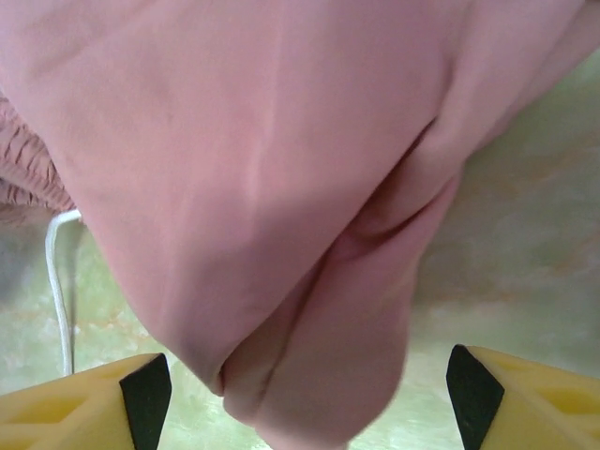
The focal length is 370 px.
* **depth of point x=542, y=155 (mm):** 137
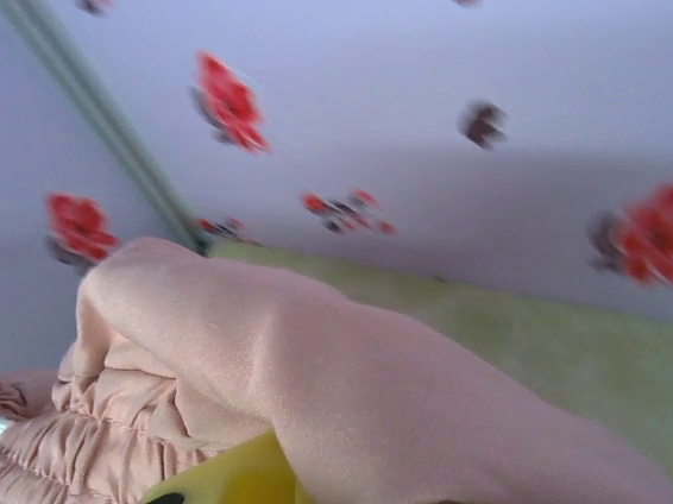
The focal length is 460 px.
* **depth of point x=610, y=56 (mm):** 303
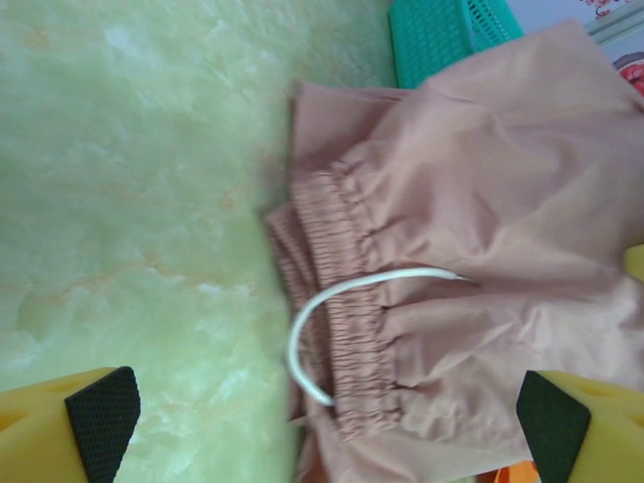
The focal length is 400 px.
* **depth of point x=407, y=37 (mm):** 462
